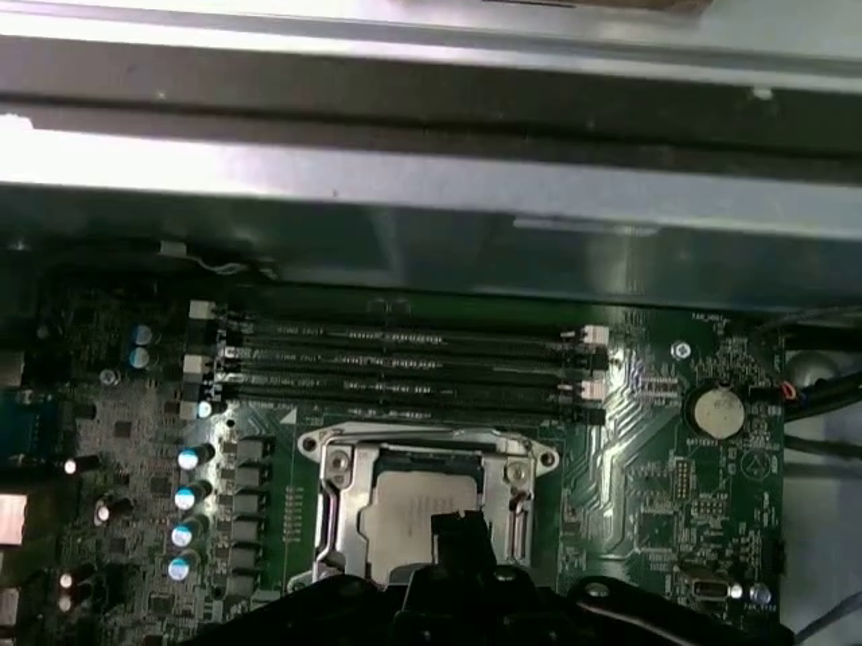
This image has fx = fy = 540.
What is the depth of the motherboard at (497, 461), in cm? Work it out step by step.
True size ≈ 27.7 cm
Edges: (78, 461), (781, 461)
Size in the image = 781 - 78 = 703 px
Depth = focal length · true size / size in the image = 540 · 27.7 / 703 = 21.3 cm
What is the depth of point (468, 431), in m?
0.209
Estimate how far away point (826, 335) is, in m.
0.231
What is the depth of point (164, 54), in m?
0.066
